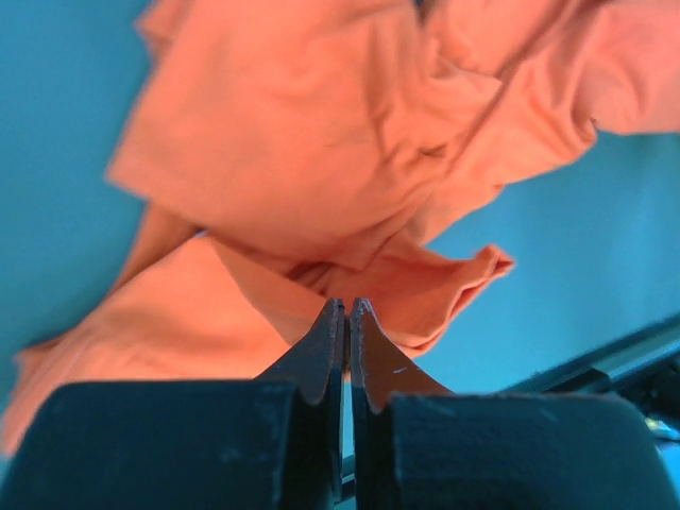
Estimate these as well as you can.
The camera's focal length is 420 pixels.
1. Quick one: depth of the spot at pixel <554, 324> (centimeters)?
37.1 cm
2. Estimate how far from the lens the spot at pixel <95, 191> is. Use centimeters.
20.5 cm
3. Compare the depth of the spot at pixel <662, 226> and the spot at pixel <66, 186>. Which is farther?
the spot at pixel <662, 226>
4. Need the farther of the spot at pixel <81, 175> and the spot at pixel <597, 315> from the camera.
the spot at pixel <597, 315>
